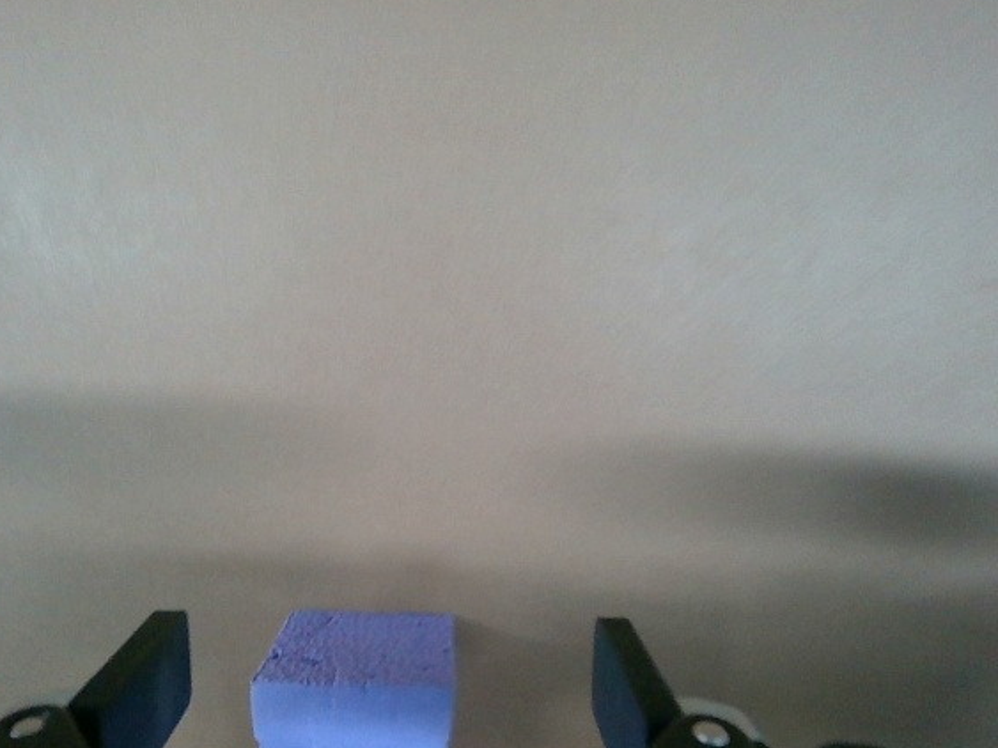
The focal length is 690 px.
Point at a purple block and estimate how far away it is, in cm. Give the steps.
Position in the image: (351, 704)
Edges: (250, 709), (454, 709)
Apparent span = 454 - 250 = 204 px
Actual span ≈ 5.9 cm
Depth = focal length × actual span / apparent span = 690 × 5.9 / 204 = 20.0 cm
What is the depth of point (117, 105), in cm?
24.2
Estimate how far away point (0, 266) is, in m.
0.248
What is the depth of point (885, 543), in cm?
25.0
